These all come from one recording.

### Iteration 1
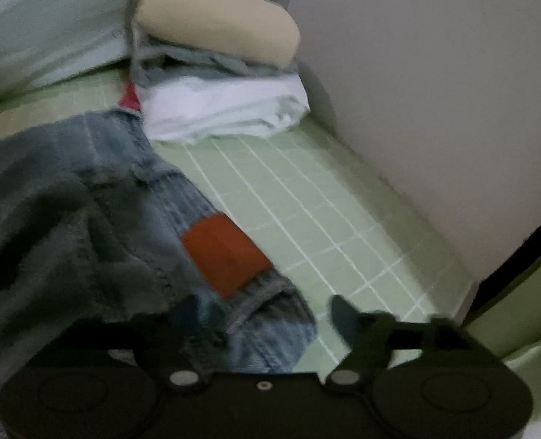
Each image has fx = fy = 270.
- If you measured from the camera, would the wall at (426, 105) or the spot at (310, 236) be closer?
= spot at (310, 236)
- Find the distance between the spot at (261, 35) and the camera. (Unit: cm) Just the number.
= 24.9
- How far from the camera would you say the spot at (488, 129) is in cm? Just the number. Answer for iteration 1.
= 23.3

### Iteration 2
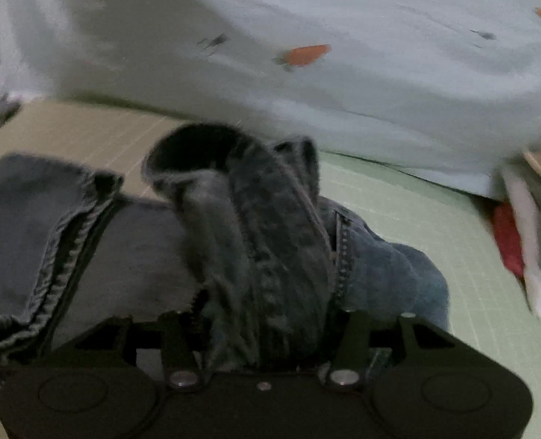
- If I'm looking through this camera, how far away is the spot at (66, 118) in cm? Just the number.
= 38.3
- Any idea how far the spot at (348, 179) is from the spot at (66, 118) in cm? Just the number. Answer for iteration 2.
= 51.9
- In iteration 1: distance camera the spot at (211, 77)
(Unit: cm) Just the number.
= 28.8
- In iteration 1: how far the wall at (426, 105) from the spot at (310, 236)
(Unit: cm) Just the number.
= 24.0
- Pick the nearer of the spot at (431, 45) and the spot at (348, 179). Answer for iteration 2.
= spot at (431, 45)
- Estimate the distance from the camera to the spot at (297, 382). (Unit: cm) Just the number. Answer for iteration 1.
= 5.4
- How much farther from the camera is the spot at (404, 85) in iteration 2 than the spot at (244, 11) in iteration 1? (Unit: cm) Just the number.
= 6.3
